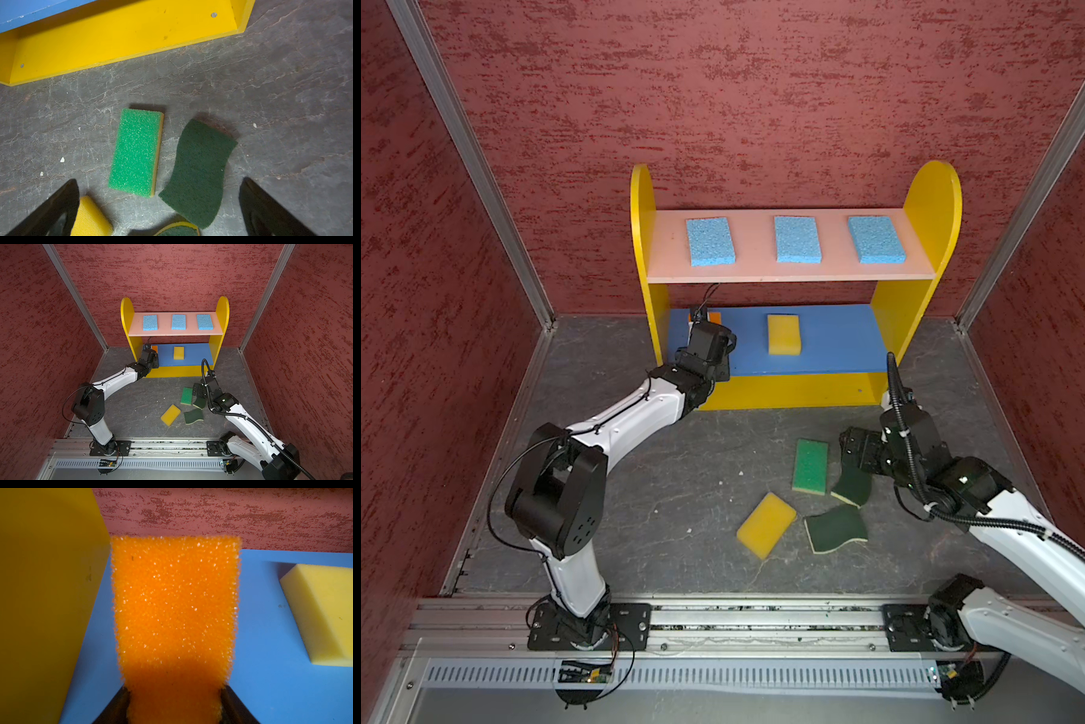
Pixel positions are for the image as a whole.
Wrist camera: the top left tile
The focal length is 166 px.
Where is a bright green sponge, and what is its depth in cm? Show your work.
Position in the image: (137, 152)
Edges: (115, 148), (158, 155)
Span in pixels = sqrt((158 - 115)^2 + (155 - 148)^2) = 44 px
Actual span ≈ 6.9 cm
Depth = focal length * actual span / span in pixels = 166 * 6.9 / 44 = 26.0 cm
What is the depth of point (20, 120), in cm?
35.6
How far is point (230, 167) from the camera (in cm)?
22.8
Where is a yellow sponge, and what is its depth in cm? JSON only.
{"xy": [89, 224], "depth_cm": 23.3}
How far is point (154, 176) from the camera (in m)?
0.240
